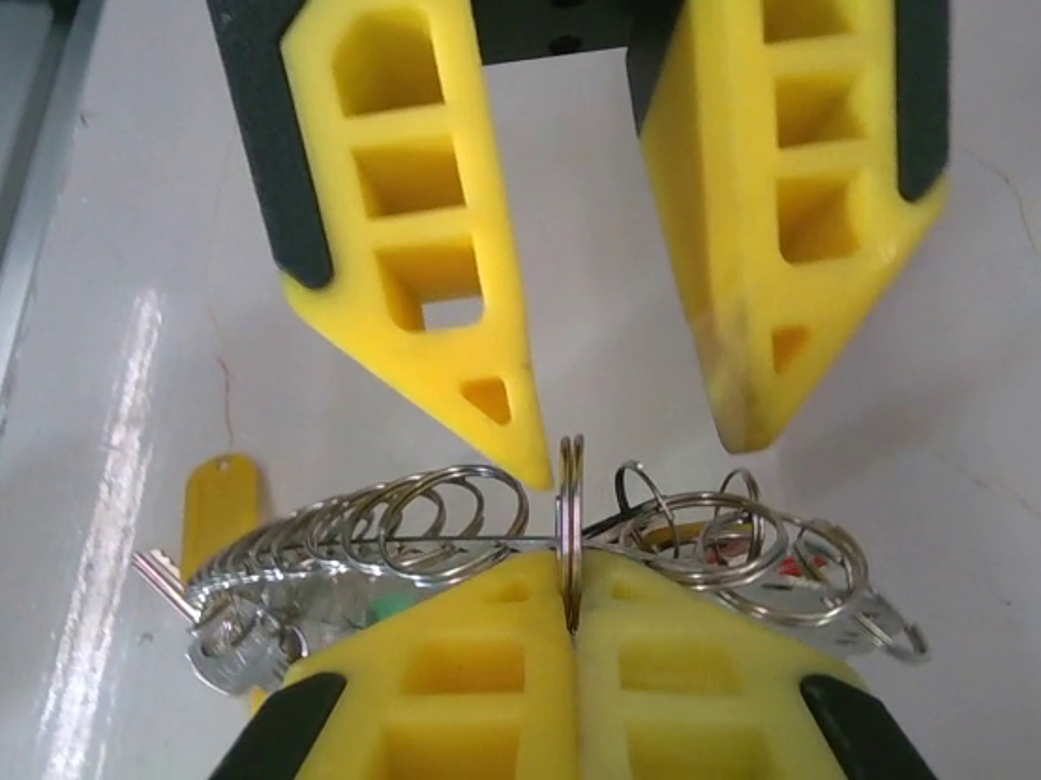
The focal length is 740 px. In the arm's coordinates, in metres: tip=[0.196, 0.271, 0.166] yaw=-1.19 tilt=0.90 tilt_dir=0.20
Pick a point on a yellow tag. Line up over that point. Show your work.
Yellow tag: pixel (220, 509)
Going straight down, the gripper lands at: (466, 627)
Offset right in the picture ≈ -0.079 m
Offset up in the picture ≈ 0.033 m
Picture right, in the arm's axes = (cos(yaw), sin(yaw)) = (cos(-1.19), sin(-1.19)) = (0.372, -0.928)
Picture up, in the arm's axes = (-sin(yaw), cos(yaw)) = (0.928, 0.372)
Move = offset right × picture right + offset up × picture up = -0.079 × (0.372, -0.928) + 0.033 × (0.928, 0.372) = (0.001, 0.086) m
New position = tip + move = (0.196, 0.271) + (0.001, 0.086) = (0.197, 0.357) m
Distance to move = √(0.001² + 0.086²) = 0.086 m
Already lined up (within 0.02 m)? 0.086 ≥ 0.02, so no
